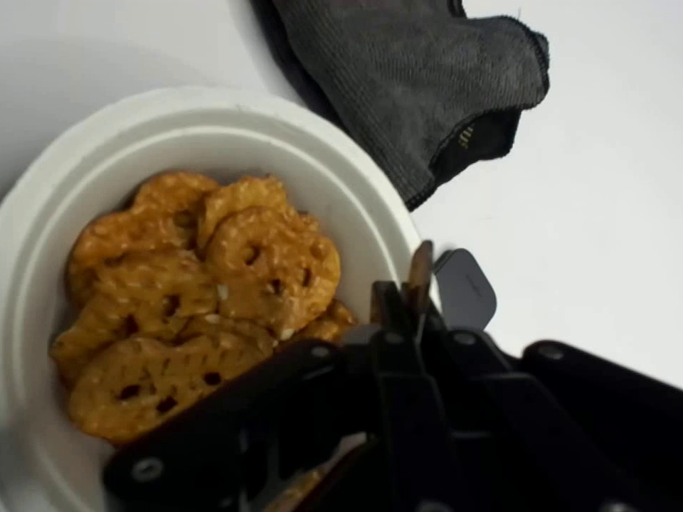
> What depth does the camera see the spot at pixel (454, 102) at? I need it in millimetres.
About 303 millimetres.
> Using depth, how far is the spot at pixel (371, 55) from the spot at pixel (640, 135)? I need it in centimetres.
About 33.4 centimetres.
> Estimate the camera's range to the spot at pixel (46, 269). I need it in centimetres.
About 13.9 centimetres.
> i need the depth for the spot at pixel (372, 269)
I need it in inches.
About 8.2 inches.
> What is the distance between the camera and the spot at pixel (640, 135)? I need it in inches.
About 18.9 inches.
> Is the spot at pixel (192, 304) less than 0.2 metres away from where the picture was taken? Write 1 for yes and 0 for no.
1
